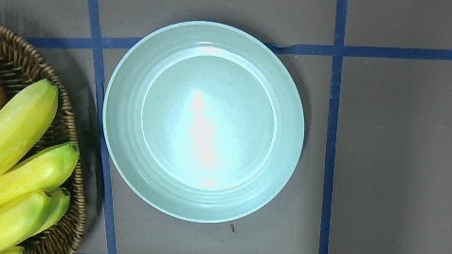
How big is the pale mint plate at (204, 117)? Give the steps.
Actual size ≈ 19.6 cm
Opposite edges: (103, 121), (303, 121)
Apparent size = 303 - 103 = 200 px
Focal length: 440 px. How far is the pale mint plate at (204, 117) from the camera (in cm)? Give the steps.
Distance = focal length × actual size / apparent size = 440 × 19.6 / 200 = 43.1 cm
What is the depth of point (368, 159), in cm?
46.4
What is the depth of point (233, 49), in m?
0.423
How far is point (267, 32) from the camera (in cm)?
43.0
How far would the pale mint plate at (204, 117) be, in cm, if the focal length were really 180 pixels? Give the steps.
Distance = focal length × actual size / apparent size = 180 × 19.6 / 200 = 17.6 cm
